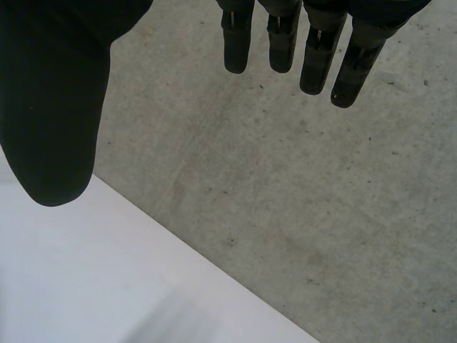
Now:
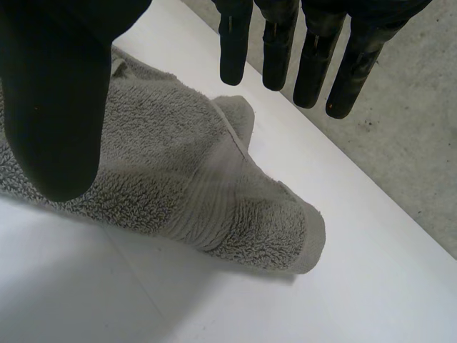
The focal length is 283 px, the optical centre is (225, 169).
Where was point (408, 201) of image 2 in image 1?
[274, 299]
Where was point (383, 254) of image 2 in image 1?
out of view
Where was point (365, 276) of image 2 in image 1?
out of view
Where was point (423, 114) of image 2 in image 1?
[266, 229]
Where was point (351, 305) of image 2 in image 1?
out of view
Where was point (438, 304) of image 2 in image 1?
out of view
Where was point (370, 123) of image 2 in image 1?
[232, 240]
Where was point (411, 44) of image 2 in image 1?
[245, 179]
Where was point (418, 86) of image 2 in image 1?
[257, 209]
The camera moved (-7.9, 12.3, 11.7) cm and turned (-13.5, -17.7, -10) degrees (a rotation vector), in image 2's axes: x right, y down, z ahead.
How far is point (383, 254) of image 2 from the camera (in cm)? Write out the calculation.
Same point in image 1: out of view, so can't triangulate
Depth ≈ 34.5 cm
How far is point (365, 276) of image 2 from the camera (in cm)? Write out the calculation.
Same point in image 1: out of view, so can't triangulate
Depth ≈ 28.0 cm
